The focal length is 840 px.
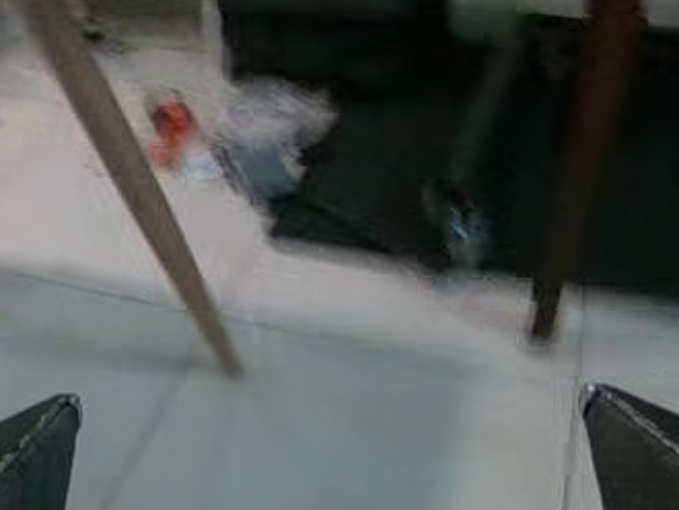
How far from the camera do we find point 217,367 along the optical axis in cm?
109.3

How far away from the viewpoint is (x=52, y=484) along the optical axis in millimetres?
92

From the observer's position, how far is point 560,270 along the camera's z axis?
3.419 feet

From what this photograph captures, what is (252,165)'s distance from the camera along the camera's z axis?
134.2cm

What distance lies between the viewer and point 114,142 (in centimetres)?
77.1

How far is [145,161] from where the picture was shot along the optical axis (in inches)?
31.65

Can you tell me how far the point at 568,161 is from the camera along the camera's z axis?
95.4 cm

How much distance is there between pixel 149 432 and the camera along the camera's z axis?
3.273 ft
